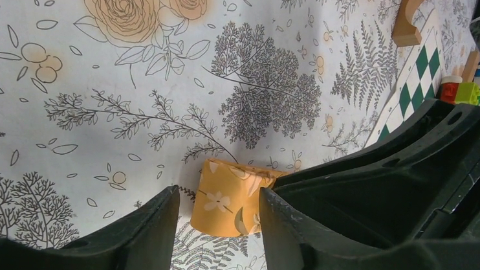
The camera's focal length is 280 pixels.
Input: Which way is the floral cloth at pixel column 107, row 90 from the gripper, left or right?
Output: Left
Input: Please estimate the fingertips' distance from the checkered board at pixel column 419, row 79. I need it in cm.
Output: 41.0 centimetres
Input: Measured only along the gripper's pointing direction, how far away from the fingertips is the floral cloth at pixel column 107, row 90, in cm?
Output: 3.9 centimetres
